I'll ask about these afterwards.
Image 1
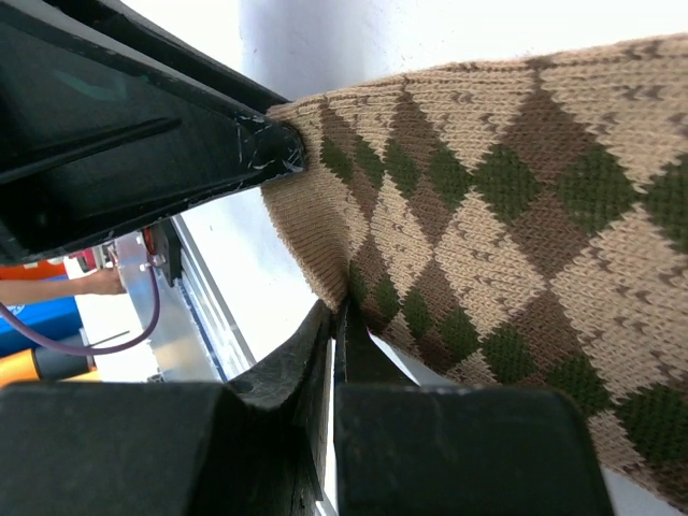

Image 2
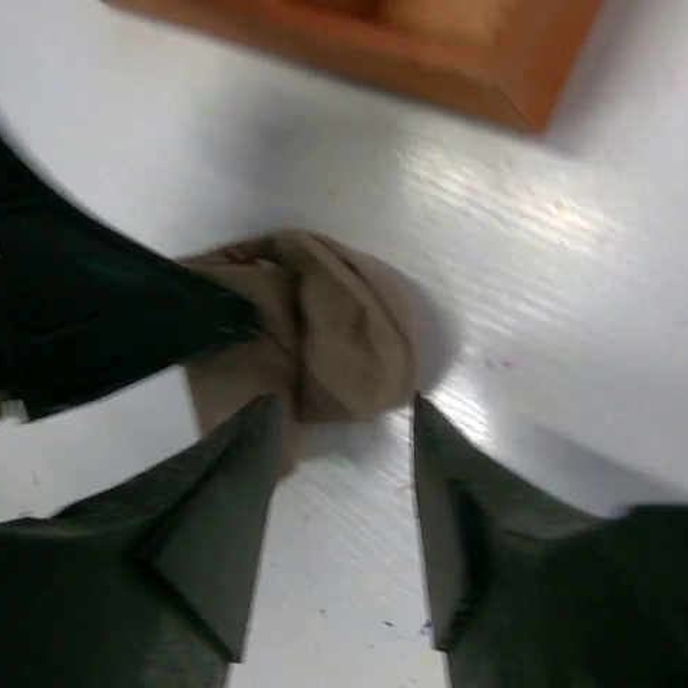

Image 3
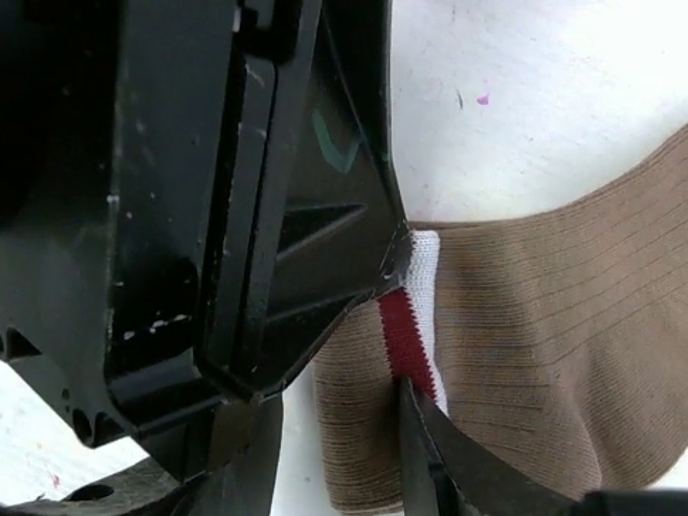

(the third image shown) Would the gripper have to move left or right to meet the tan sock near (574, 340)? right
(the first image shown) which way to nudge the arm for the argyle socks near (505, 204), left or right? right
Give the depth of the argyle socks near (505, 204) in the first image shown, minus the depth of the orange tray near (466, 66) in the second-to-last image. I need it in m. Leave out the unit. -0.061
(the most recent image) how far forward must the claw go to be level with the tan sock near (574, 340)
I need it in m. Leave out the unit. 0.019
